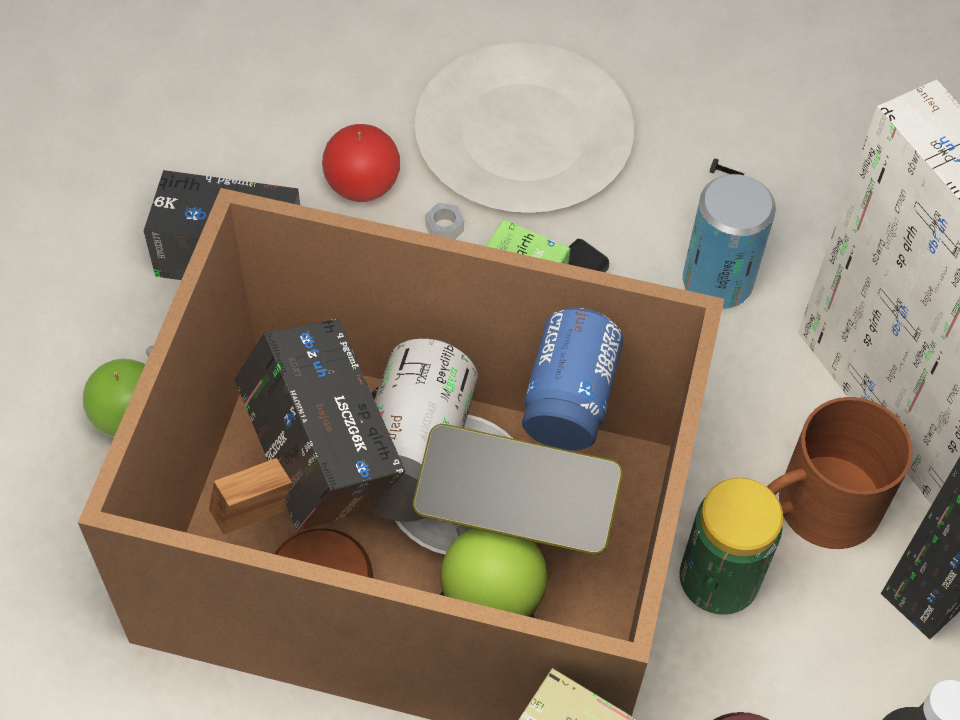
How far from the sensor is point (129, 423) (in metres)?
1.159

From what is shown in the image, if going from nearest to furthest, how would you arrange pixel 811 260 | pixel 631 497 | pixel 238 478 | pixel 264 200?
pixel 238 478 → pixel 264 200 → pixel 631 497 → pixel 811 260

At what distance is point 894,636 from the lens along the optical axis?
1.322 meters

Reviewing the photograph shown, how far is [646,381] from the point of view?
1.329m

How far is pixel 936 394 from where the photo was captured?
4.273 ft

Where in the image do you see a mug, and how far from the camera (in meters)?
[849, 460], 1.399 meters

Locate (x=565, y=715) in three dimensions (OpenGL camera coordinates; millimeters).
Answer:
(57, -238, -1089)

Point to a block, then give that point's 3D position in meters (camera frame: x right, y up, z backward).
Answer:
[249, 496], at (-0.168, -0.099, -1.181)

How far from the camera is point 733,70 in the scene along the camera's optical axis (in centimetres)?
163.9

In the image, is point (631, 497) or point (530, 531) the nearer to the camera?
point (530, 531)

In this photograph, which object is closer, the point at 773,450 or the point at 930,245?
the point at 930,245

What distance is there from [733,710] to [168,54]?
853 mm

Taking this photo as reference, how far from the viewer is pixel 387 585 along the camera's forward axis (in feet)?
3.601

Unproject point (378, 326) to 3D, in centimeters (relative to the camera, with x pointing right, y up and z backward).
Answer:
(-8.5, 2.8, -136.2)

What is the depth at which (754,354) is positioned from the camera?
146.1 cm

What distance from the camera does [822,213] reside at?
1.546 metres

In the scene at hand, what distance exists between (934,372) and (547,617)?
1.204 feet

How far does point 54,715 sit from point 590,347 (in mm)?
509

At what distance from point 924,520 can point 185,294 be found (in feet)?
1.906
